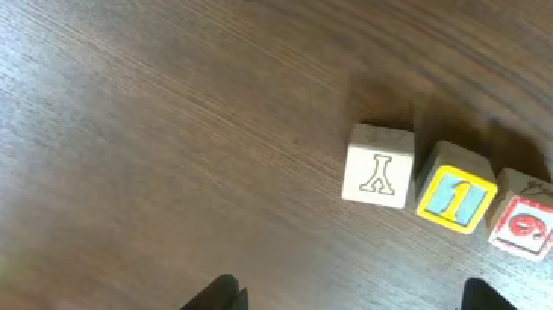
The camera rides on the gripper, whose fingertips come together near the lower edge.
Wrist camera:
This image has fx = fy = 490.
1. What side-to-side motion aligns the claw with the yellow-marked block?
(A) left: 51 millimetres (B) right: 51 millimetres
B
2. Tell me the along-axis distance from the gripper's tips to the yellow-marked block.
(A) 125 millimetres (B) 199 millimetres (C) 316 millimetres
A
